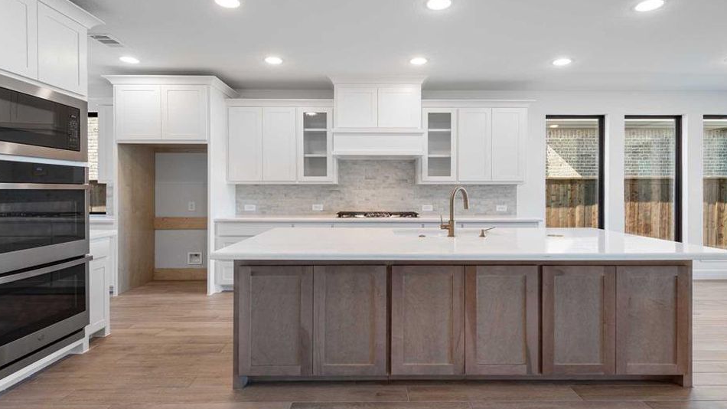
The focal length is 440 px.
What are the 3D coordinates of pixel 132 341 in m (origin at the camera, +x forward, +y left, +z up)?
(3.27, 1.68, -1.00)

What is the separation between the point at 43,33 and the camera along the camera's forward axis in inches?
101

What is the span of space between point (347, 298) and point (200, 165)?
376 centimetres

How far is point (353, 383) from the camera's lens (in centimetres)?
251

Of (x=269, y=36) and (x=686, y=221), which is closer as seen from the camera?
(x=269, y=36)

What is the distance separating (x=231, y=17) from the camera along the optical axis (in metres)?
3.23

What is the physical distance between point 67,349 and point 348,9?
2.89 metres

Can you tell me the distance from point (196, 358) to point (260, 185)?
9.48 ft

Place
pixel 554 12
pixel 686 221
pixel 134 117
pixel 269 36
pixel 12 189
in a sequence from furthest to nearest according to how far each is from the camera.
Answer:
1. pixel 686 221
2. pixel 134 117
3. pixel 269 36
4. pixel 554 12
5. pixel 12 189

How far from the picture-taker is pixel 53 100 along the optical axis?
2638mm

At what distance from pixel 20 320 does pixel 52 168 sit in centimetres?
86

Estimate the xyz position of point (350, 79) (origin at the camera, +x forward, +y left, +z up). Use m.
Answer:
(4.84, 0.15, 1.38)

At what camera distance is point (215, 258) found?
2132 mm

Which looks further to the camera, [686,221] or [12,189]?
[686,221]

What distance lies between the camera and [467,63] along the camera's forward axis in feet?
14.4

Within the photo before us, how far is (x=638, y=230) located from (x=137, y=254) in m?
6.21

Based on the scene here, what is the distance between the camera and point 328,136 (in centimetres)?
513

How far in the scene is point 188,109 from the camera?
465 cm

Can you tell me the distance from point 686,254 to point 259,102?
4294mm

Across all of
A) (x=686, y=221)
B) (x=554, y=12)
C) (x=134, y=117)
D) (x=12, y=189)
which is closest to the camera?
(x=12, y=189)

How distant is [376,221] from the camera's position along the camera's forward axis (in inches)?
190

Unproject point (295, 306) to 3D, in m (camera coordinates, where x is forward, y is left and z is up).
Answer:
(2.39, 0.36, -0.55)

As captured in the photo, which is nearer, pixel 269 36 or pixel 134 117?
pixel 269 36
